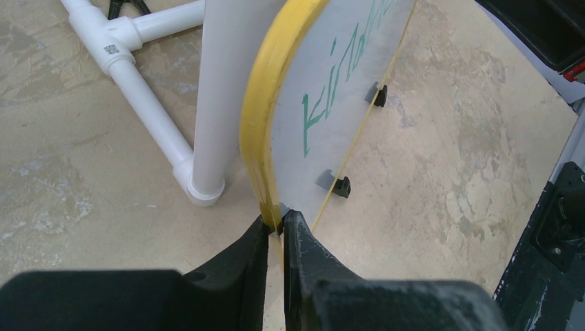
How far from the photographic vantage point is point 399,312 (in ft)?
0.105

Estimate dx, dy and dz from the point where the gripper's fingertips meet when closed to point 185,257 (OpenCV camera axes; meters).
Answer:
(-0.100, 0.063, 0.140)

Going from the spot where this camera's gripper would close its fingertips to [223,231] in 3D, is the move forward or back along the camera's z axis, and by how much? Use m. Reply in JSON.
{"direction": "forward", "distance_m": 0.158}

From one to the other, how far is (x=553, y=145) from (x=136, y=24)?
681 millimetres

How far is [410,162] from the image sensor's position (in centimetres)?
41.5

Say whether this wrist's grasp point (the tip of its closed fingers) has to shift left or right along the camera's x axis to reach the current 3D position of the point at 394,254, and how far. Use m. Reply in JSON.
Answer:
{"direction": "right", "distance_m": 0.129}

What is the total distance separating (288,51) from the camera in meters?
0.065

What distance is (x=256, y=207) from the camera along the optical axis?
1.065 feet

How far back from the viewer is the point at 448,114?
46.7cm

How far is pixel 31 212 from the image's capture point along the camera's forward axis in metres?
0.257

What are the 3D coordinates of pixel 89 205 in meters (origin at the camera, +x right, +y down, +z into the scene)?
(-0.193, 0.035, 0.273)

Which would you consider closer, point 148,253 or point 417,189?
point 148,253

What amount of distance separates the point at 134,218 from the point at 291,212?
21.2cm

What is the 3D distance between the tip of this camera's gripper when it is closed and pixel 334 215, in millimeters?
215

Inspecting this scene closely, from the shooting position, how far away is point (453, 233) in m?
0.405

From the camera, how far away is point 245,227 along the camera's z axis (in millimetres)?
315

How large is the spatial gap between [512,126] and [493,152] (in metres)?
0.081

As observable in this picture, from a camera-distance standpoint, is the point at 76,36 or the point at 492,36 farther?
the point at 492,36

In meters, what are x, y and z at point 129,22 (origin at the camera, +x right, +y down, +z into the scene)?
(-0.168, -0.146, 0.294)

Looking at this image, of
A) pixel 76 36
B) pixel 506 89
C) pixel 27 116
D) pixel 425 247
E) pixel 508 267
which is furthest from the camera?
pixel 506 89

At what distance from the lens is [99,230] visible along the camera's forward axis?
270 millimetres

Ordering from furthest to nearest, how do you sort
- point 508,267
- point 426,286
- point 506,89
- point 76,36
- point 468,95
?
point 506,89 > point 468,95 > point 508,267 > point 76,36 > point 426,286

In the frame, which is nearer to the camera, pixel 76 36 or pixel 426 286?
pixel 426 286

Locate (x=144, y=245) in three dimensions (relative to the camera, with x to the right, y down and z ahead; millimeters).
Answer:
(-144, 73, 279)

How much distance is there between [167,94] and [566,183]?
63.9 centimetres

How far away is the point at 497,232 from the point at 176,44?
50.5 centimetres

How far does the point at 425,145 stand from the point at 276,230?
37.0 cm
